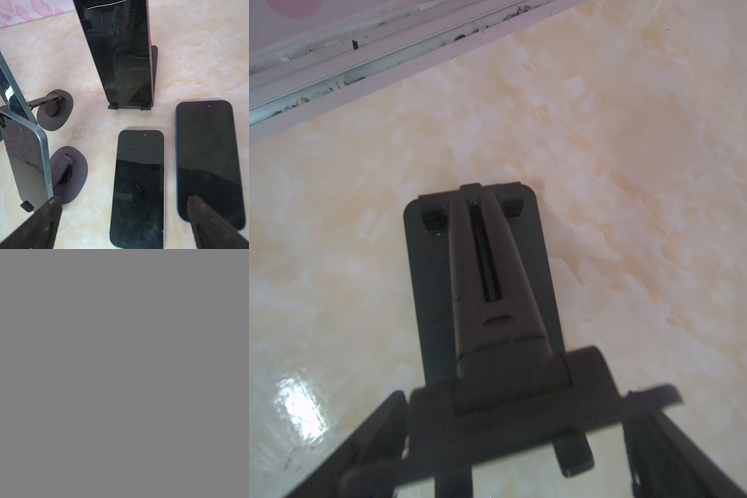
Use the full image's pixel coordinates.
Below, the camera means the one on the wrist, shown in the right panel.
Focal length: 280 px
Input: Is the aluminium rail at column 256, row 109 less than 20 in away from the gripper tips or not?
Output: Yes
